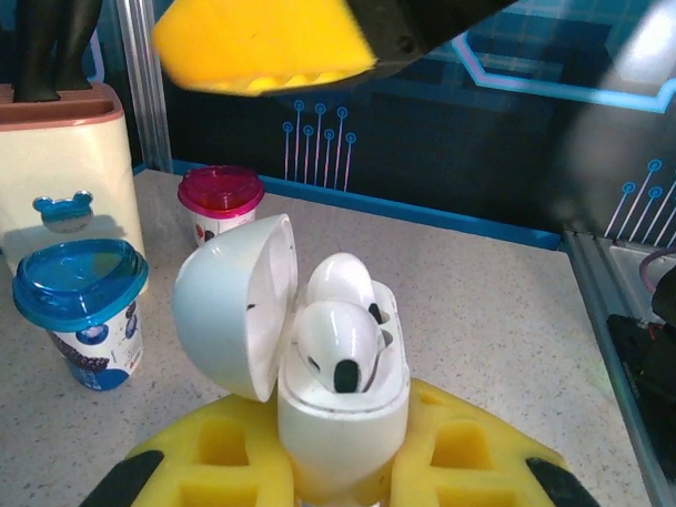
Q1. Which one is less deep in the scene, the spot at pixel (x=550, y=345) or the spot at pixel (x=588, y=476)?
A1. The spot at pixel (x=588, y=476), by the look of it.

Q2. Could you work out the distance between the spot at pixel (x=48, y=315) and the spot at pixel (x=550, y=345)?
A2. Close to 18.5 inches.

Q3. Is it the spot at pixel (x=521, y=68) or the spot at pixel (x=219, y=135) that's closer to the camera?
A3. That would be the spot at pixel (x=521, y=68).

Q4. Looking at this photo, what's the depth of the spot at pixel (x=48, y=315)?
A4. About 12.1 inches.

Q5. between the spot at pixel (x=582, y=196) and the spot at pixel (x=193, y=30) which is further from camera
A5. Farther: the spot at pixel (x=582, y=196)

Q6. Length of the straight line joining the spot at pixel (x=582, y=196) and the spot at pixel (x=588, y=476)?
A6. Somewhere around 17.5 inches.

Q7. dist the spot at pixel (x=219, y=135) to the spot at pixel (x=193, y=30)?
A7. Roughly 27.5 inches.

